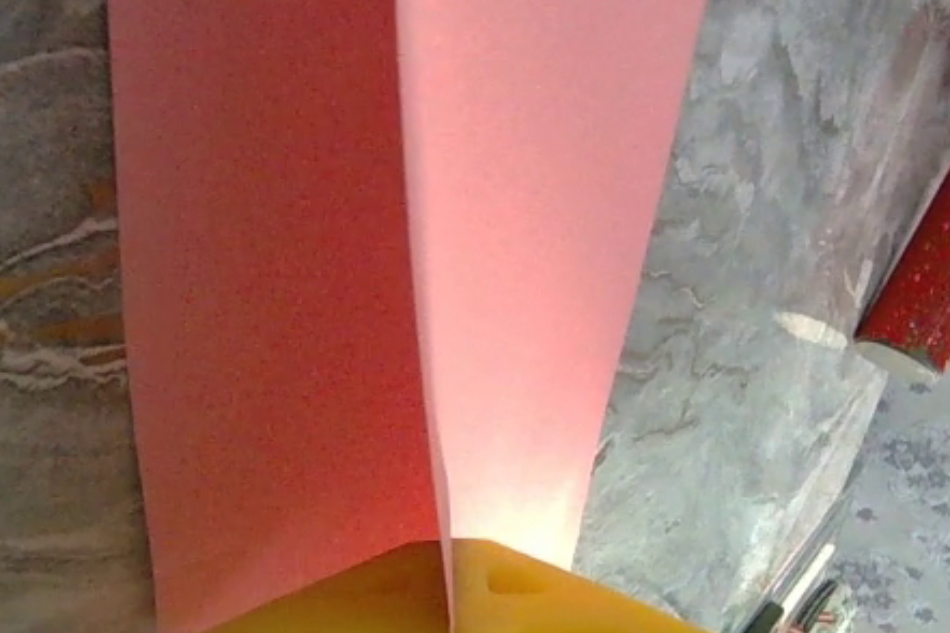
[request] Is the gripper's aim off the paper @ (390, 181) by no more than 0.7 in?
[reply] No
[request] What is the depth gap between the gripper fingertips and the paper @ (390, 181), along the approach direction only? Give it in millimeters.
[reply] 12 mm.
